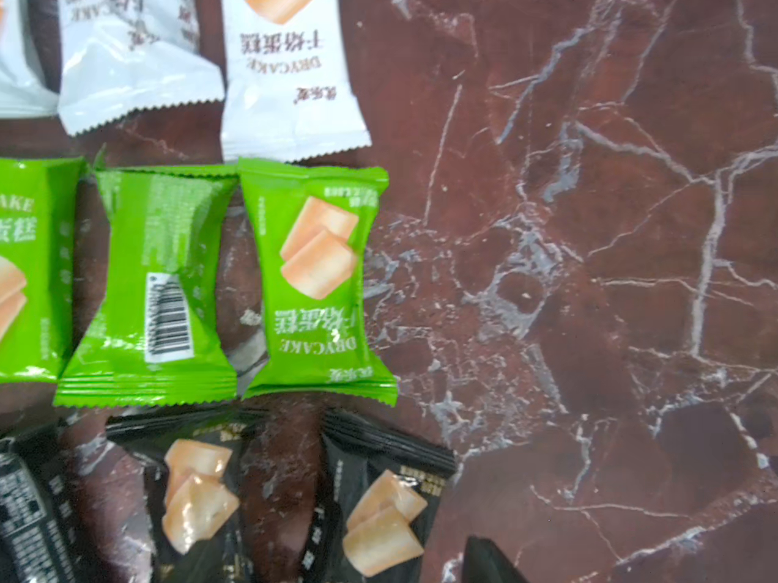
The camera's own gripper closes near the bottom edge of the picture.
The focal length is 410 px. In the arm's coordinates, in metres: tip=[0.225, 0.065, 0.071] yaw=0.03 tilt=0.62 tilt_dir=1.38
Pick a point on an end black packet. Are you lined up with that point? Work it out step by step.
End black packet: at (374, 549)
Spot straight below the gripper: (321, 498)
Error right in the picture ≈ 0.019 m
Error up in the picture ≈ -0.015 m
Picture right, in the arm's axes = (cos(yaw), sin(yaw)) = (cos(0.03), sin(0.03)) = (1.000, 0.030)
Picture up, in the arm's axes = (-sin(yaw), cos(yaw)) = (-0.030, 1.000)
Move = error right × picture right + error up × picture up = 0.019 × (1.000, 0.030) + (-0.015) × (-0.030, 1.000) = (0.019, -0.014) m
New position = tip + move = (0.225, 0.065) + (0.019, -0.014) = (0.244, 0.051) m
Distance to move = √(0.019² + (-0.014)²) = 0.024 m
Lined up (within 0.02 m)? 0.024 ≥ 0.02, so no
